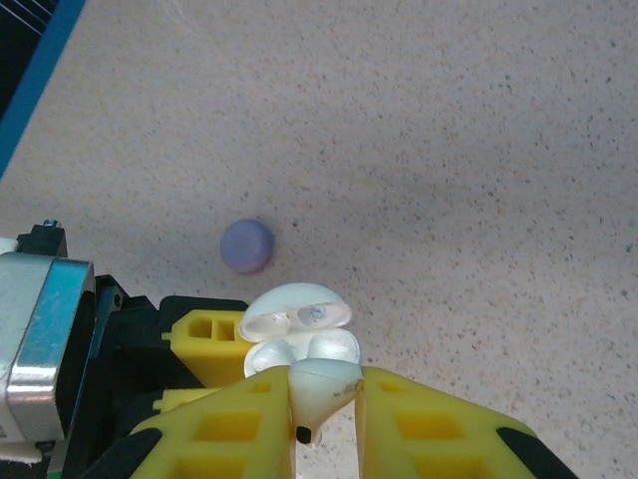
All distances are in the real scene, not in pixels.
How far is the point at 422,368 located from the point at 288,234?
0.162 meters

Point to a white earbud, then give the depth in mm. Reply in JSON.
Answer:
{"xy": [319, 384], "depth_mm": 80}

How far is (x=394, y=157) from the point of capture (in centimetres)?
34.4

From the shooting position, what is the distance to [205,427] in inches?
2.73

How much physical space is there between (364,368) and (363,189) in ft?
0.886

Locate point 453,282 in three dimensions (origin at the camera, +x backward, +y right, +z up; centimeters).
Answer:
(-30.0, 10.2, -3.0)

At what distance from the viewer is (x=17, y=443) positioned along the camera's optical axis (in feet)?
0.385

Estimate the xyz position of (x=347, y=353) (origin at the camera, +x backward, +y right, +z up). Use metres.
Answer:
(-0.157, 0.011, -0.044)

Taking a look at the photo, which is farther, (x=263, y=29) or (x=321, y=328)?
(x=263, y=29)

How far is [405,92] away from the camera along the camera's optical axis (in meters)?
0.357

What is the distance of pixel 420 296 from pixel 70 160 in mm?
465

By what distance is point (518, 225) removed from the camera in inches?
11.61

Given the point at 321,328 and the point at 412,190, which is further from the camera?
the point at 412,190

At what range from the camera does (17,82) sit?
23.57 inches

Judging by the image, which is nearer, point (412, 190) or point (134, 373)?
point (134, 373)

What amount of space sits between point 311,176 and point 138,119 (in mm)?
252

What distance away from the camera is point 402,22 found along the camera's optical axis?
37.8 centimetres

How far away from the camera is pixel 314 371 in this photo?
0.269ft
